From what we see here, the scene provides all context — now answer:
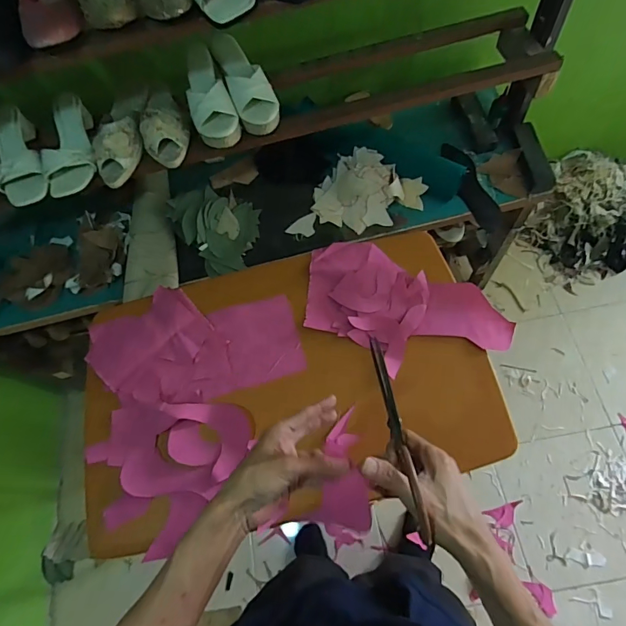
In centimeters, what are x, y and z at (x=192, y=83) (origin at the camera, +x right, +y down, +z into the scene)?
(-23.5, -44.6, 80.8)

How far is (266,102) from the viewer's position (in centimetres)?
79.7

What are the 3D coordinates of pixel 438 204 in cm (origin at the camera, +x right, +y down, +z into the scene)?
(30.4, -26.5, 100.8)

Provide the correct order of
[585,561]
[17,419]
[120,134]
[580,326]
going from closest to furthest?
[120,134], [585,561], [17,419], [580,326]

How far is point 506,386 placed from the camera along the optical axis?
1407mm

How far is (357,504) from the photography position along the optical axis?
43.6 centimetres

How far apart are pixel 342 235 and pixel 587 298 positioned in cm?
109.2

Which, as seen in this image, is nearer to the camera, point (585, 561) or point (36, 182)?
point (36, 182)

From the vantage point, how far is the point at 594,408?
1.357 meters

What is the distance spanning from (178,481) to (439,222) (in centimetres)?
80.5

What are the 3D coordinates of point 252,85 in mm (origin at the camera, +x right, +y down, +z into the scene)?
(-116, -433, 790)

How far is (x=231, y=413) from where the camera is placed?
74.9cm

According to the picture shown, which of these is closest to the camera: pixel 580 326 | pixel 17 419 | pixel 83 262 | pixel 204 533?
pixel 204 533

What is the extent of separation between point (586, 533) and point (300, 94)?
1.501m

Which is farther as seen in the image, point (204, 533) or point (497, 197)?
point (497, 197)

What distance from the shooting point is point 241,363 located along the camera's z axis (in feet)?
2.575

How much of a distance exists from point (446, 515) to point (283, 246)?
73.4 centimetres

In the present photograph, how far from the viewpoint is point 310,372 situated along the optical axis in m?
0.777

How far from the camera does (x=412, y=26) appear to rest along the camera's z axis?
106.5 cm

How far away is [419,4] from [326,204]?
54.5 cm

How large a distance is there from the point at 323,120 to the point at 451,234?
54.9 centimetres

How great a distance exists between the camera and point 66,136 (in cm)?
81.9
